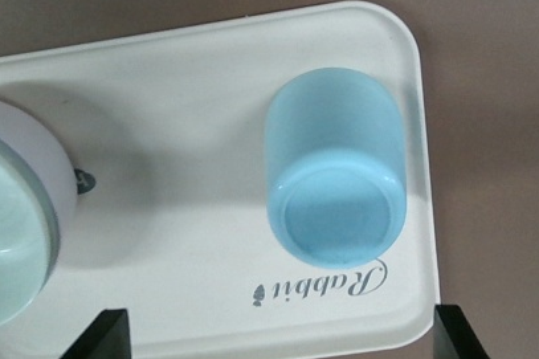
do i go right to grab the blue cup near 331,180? yes
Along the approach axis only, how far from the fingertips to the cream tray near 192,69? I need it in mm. about 114 mm
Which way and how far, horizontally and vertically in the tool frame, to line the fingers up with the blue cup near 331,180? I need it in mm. right: 16 mm / up: 37 mm
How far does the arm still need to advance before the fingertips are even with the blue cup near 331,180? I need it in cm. about 3.4 cm
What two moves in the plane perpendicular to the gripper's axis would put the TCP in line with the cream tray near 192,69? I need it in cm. left: 5.5 cm / up: 8.0 cm
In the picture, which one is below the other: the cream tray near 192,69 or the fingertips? the fingertips
